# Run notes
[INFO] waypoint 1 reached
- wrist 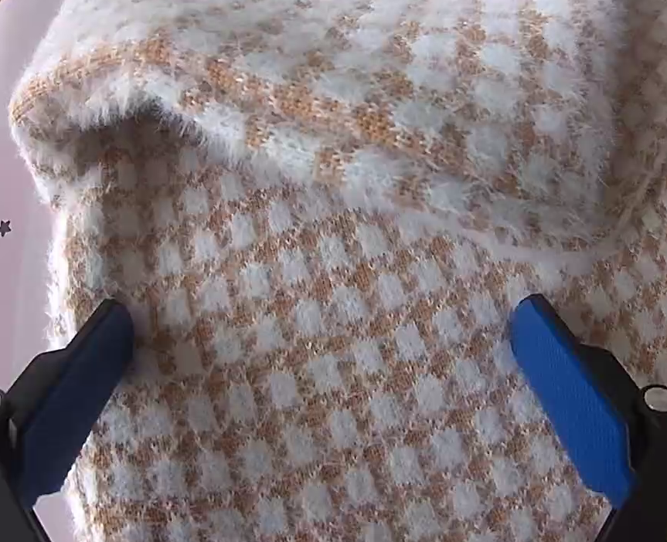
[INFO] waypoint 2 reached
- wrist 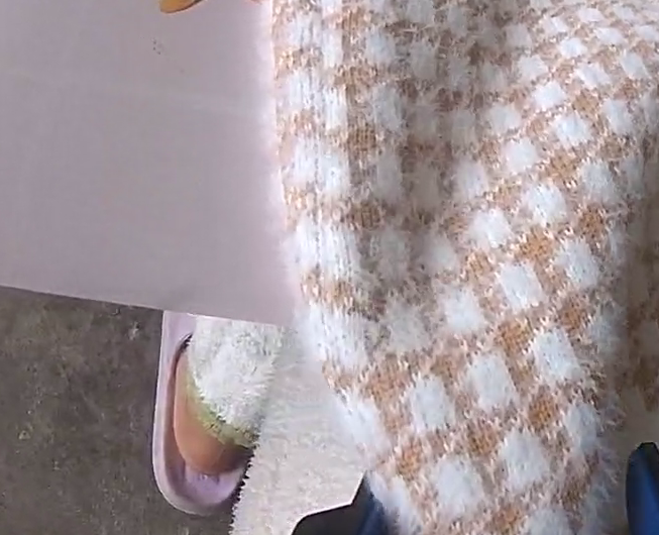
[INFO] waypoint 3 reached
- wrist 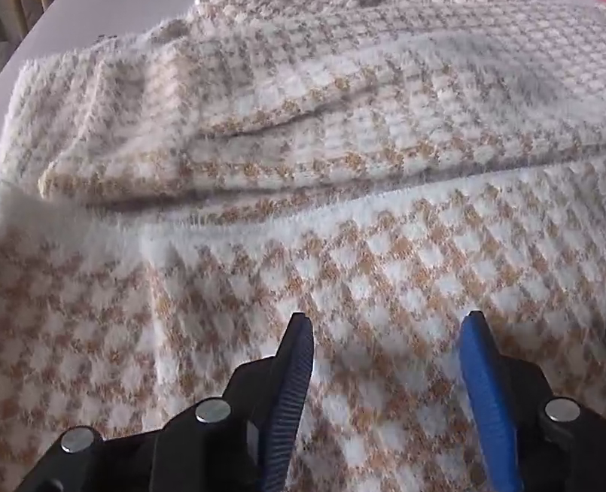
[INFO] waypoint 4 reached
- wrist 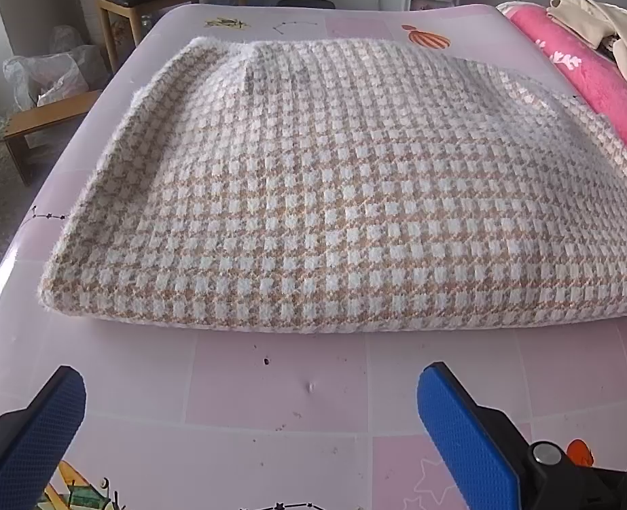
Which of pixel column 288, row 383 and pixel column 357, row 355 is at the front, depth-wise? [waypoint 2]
pixel column 357, row 355

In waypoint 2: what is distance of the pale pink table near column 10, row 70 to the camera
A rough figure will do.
about 12 centimeters

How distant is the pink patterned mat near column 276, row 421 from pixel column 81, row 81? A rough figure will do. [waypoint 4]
about 140 centimeters

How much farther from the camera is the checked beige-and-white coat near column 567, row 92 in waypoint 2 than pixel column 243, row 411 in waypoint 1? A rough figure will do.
2 centimeters

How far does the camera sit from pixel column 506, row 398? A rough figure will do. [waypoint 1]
about 11 centimeters

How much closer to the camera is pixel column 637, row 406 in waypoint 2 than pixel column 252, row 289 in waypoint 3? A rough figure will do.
4 centimeters

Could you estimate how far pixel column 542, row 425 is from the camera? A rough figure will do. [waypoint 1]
about 10 centimeters

